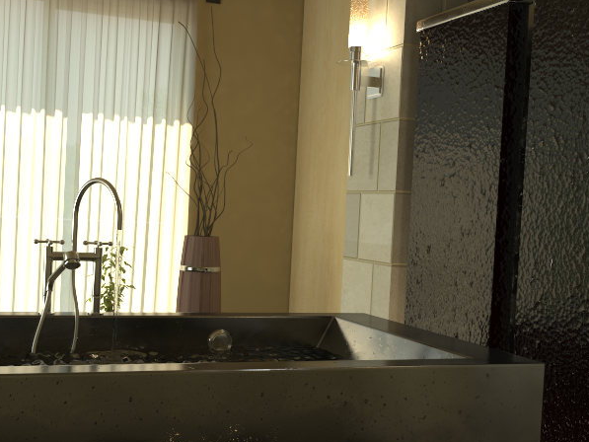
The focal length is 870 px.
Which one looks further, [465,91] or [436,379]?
[465,91]

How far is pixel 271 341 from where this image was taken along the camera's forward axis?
10.3ft

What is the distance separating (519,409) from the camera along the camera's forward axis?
2.38 metres

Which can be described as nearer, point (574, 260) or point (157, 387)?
point (157, 387)

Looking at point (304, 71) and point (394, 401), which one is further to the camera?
point (304, 71)

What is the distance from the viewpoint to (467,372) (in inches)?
90.9

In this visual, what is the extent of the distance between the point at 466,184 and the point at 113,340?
1420 millimetres

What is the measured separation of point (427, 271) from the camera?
350 centimetres

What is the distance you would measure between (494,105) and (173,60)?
2552mm

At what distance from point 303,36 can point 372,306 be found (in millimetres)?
2281

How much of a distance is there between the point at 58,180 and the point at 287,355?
8.10 feet

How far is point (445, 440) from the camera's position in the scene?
7.51 ft

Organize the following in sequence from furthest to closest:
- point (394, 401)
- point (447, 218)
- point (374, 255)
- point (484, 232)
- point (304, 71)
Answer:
point (304, 71)
point (374, 255)
point (447, 218)
point (484, 232)
point (394, 401)

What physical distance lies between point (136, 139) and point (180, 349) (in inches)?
94.8

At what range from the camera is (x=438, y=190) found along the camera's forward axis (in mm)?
3453

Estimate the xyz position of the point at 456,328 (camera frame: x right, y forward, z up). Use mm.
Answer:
(605, 3298, -402)

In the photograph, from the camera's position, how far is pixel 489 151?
10.4 ft

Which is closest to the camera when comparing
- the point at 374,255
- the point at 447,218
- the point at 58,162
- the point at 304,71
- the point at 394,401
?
the point at 394,401

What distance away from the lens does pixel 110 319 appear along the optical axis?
115 inches

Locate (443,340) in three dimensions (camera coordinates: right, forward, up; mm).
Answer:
(462, 2735, -373)

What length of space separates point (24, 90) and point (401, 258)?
2.43 meters

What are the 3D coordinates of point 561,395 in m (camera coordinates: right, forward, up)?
(0.83, 2.75, -0.54)

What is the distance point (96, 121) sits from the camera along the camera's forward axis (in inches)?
197
